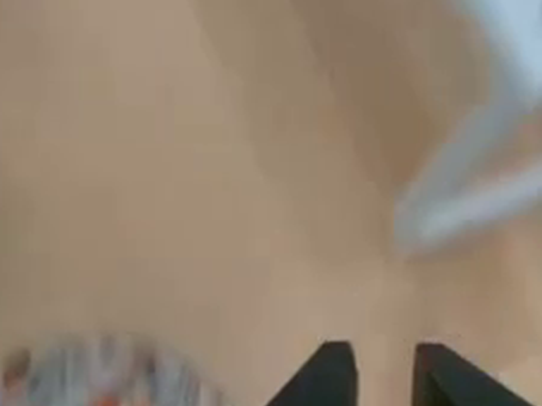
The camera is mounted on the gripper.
> Depth of the spot at pixel [118, 3] from the viewer (cm)? Tell me briefly.
40.5 cm.
> From the camera, how far is the spot at pixel [168, 371] (cm)? Answer in a sentence.
Its depth is about 28.4 cm.
> What is the distance between the camera and the spot at pixel [8, 125] (cm)? Tell me briefly.
37.1 cm or so.
> How far does the spot at pixel [44, 156] lie from the point of view of this shot (cm)? Answer in a sentence.
It's 36.7 cm away.
> Depth estimate for the spot at pixel [540, 237], please. (in cm) Tell me briefly.
38.2 cm from the camera.
> In this picture, how far from the camera is the spot at pixel [48, 323] (cm)? Answer in a sentence.
I'd say 33.6 cm.
> Please estimate how far the spot at pixel [48, 323] lies from the spot at pixel [8, 125]. (in cm) Answer in a sentence.
They're about 9.9 cm apart.
